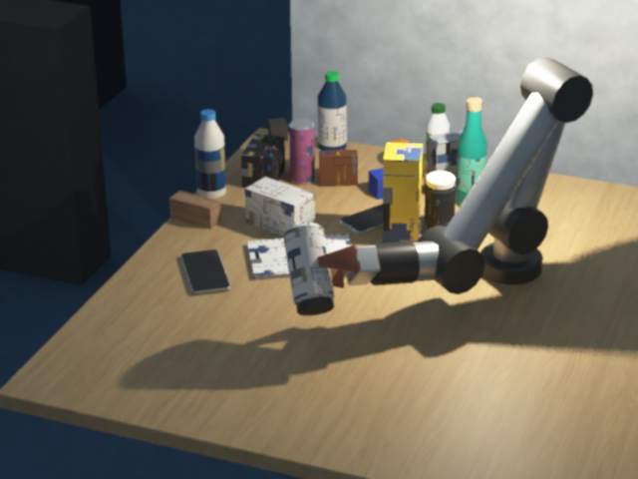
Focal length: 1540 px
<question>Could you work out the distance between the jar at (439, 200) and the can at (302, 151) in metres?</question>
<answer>0.36 meters.</answer>
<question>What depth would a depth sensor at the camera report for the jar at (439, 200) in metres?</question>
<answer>3.02 meters.</answer>
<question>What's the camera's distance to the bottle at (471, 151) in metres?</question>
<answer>3.10 meters.</answer>
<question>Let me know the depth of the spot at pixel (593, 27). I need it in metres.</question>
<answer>3.37 meters.</answer>
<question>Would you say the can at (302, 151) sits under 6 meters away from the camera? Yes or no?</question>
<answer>Yes.</answer>
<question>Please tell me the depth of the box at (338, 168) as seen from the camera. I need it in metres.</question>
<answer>3.24 meters.</answer>
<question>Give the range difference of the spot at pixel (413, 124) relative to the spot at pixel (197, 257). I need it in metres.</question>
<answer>0.66 meters.</answer>
